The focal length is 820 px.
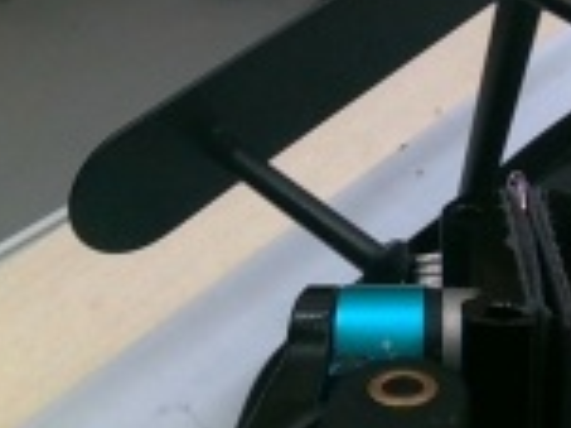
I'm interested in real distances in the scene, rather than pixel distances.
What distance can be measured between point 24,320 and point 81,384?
0.176 feet

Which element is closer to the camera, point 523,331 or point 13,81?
point 523,331

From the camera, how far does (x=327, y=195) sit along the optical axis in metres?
0.36

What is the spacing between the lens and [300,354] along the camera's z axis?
87 millimetres

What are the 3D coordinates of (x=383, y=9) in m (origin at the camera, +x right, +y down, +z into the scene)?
(0.018, -0.037, 0.149)

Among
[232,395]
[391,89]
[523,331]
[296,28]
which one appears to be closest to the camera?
[523,331]

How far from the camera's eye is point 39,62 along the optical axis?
1.40m

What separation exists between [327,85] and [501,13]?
0.260ft

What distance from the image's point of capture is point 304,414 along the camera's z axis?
7.9cm

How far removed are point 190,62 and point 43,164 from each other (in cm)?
27.6

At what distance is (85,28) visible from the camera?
143.1cm

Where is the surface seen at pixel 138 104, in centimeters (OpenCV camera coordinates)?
(-21.9, -16.9, 133.4)

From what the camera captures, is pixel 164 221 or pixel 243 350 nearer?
pixel 164 221

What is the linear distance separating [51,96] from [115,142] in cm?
128.4

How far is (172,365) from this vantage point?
320 millimetres

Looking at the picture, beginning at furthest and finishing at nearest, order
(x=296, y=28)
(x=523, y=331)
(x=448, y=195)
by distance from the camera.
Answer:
(x=448, y=195) > (x=296, y=28) > (x=523, y=331)

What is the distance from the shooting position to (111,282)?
361 mm

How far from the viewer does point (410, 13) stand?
0.15 m

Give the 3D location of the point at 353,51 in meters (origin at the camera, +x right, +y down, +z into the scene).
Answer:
(0.013, -0.030, 0.150)

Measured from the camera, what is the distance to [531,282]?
0.09 metres

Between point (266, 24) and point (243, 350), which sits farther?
point (266, 24)

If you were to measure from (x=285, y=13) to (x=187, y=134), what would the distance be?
1.32 meters

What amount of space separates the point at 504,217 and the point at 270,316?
0.23 meters
